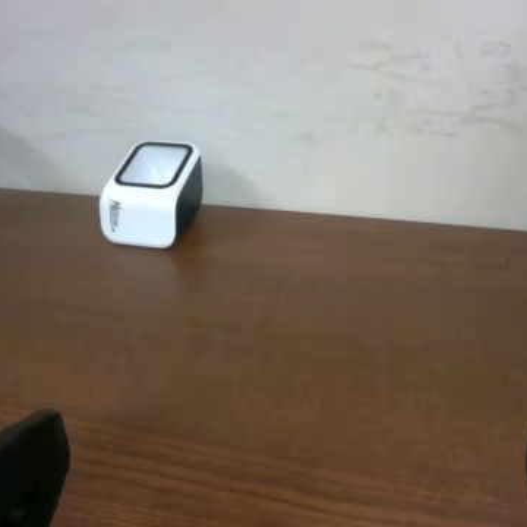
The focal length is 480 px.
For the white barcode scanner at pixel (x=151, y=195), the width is 11.6 centimetres.
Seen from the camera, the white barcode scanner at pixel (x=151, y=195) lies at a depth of 51.4 centimetres.
